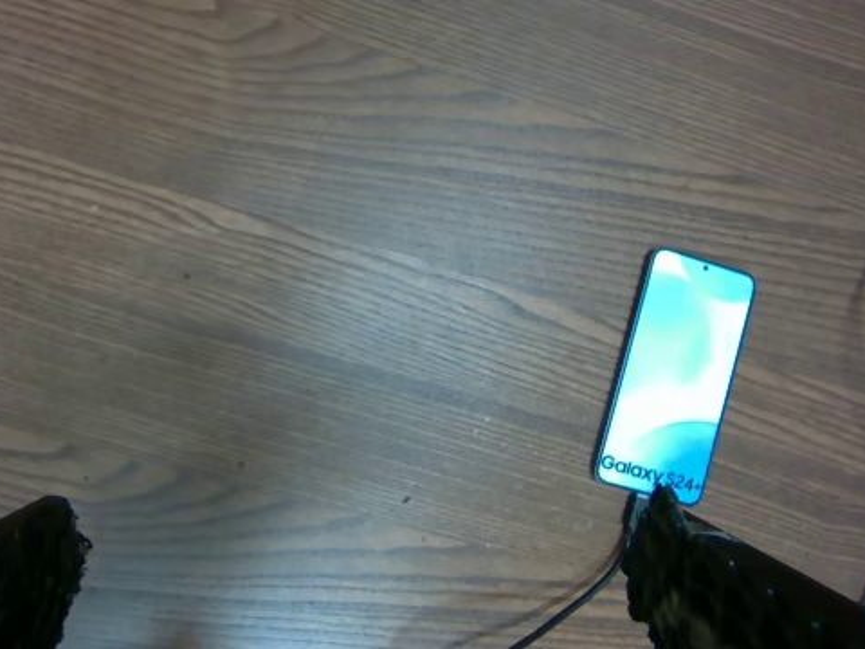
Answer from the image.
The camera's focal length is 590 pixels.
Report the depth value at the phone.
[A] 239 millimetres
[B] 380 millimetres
[B]
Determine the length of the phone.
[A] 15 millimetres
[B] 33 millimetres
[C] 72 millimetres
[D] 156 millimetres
[D]
